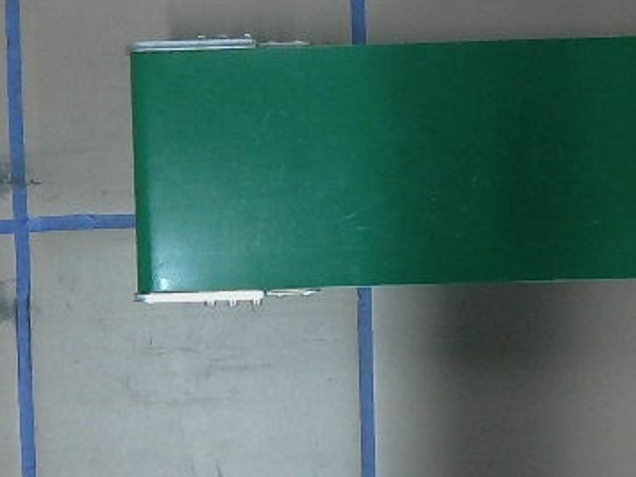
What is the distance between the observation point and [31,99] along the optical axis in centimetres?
59.8

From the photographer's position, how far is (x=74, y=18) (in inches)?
23.37

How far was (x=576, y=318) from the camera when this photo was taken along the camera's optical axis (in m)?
0.577

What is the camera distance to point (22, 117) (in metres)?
0.599

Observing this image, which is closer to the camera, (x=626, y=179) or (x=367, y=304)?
(x=626, y=179)

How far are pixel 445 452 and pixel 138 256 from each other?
0.255 metres

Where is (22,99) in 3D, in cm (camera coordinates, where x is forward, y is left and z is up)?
(59.8, 20.9, 9.9)

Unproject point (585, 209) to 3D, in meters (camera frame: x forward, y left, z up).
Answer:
(0.504, -0.166, 0.018)

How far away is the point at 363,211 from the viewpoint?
51.3 cm

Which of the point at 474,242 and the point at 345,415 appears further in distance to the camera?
the point at 345,415

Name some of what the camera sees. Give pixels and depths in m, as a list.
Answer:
- belt [499,158]: 0.507 m

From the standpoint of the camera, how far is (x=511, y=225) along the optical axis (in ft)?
1.663

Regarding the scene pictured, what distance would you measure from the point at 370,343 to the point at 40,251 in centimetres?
24.4

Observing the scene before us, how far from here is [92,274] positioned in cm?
59.9

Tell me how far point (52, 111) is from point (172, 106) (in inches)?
4.95

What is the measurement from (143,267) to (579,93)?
0.292m

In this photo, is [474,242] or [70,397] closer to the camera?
[474,242]

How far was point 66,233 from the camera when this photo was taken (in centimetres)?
59.9
